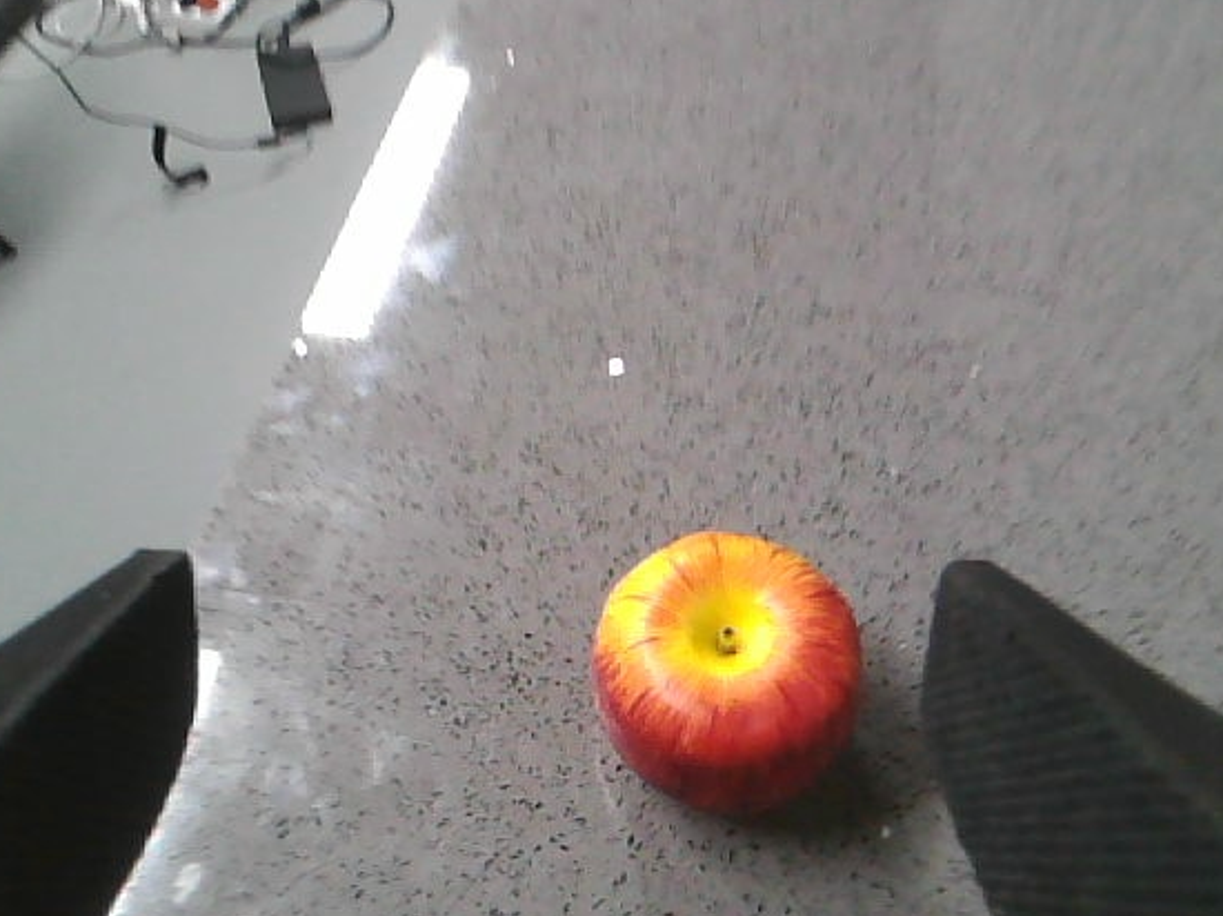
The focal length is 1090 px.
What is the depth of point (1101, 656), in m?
0.09
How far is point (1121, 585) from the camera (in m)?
0.37
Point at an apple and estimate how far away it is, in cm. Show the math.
Pixel: (723, 641)
Edges: (699, 807), (753, 536)
Span in the image = sqrt((753 - 699)^2 + (807 - 536)^2) = 276 px
Real span: about 7.2 cm
Distance = focal length * real span / span in the image = 1090 * 7.2 / 276 = 28.4 cm
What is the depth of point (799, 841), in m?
0.32
